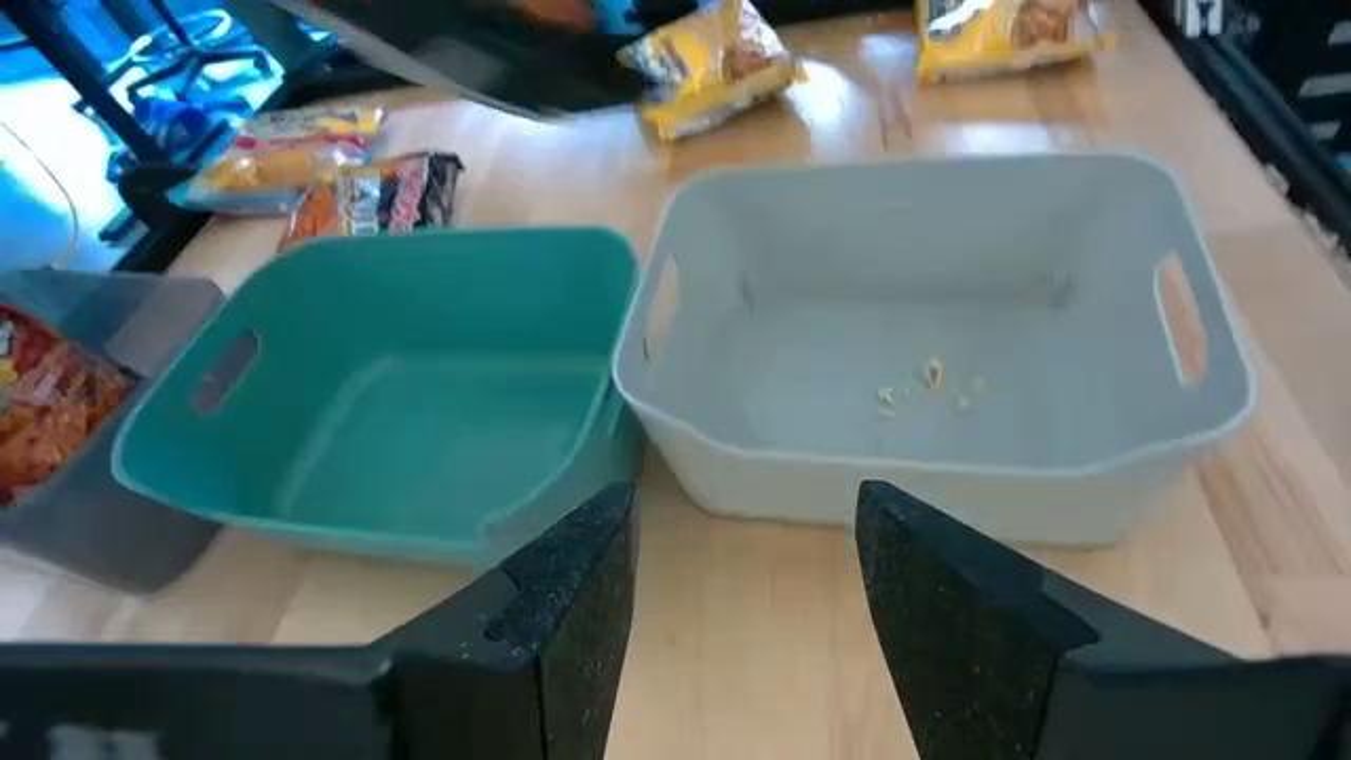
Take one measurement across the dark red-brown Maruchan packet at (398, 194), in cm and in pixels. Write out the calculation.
Real span ≈ 10.3 cm
Endpoints: (297, 209), (454, 186)
Span in the image = √((454 - 297)² + (209 - 186)²) = 159 px
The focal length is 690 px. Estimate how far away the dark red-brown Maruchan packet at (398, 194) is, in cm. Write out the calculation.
Distance from the camera = focal length · real span / span in the image = 690 · 10.3 / 159 = 44.7 cm
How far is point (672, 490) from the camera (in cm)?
30.5
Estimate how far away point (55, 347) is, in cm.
37.8
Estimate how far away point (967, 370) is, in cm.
31.1
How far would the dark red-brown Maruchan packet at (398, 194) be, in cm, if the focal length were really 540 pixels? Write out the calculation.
Distance from the camera = focal length · real span / span in the image = 540 · 10.3 / 159 = 35.0 cm
